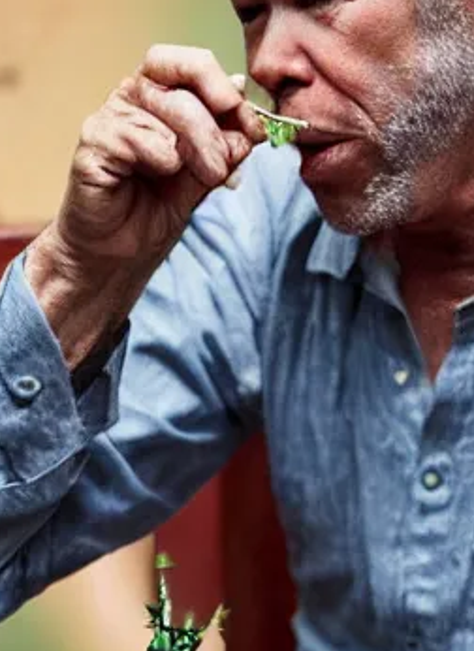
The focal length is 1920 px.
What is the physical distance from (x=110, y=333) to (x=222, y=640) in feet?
1.62

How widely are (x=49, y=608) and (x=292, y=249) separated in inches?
17.3

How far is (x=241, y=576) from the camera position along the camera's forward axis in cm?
200

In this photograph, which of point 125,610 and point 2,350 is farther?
point 125,610

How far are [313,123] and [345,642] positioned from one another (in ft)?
1.51

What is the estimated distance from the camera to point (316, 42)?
4.80 ft

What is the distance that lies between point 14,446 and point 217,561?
0.57m

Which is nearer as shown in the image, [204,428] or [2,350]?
[2,350]

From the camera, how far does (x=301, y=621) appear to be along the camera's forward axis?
1.68 m

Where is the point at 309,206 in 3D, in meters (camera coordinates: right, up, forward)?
(0.06, 0.10, 1.67)

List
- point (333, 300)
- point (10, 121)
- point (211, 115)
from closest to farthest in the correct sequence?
point (211, 115)
point (333, 300)
point (10, 121)

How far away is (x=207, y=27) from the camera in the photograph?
2.44 m

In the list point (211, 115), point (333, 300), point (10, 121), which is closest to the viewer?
point (211, 115)

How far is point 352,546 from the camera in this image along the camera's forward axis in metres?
1.60

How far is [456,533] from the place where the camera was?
5.02ft

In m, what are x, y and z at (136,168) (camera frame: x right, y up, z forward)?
(-0.07, 0.11, 1.40)

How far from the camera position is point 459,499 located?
1.53 meters

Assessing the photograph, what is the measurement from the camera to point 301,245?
1.66 meters

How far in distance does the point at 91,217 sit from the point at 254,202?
1.08ft

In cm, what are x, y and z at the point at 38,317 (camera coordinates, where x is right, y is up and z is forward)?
(-14, 1, 140)

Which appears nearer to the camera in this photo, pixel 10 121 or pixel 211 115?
pixel 211 115

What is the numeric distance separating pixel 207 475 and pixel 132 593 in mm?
192

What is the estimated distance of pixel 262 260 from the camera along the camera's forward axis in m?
1.68
